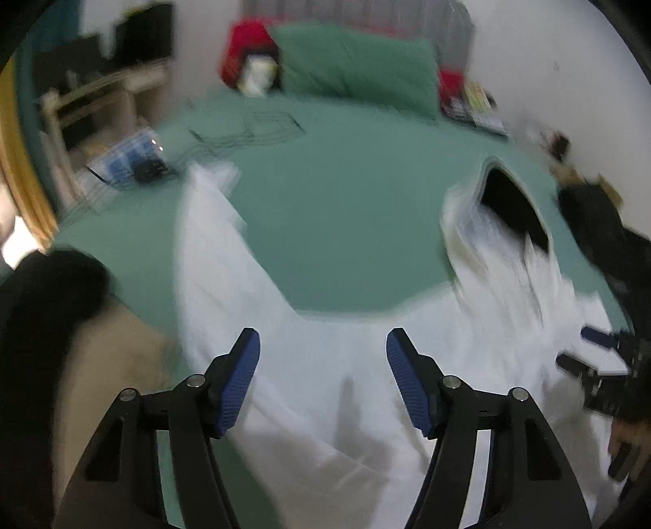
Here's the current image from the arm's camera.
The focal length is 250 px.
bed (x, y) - 346,211
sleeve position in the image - 210,244
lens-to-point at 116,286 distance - 20.8 centimetres
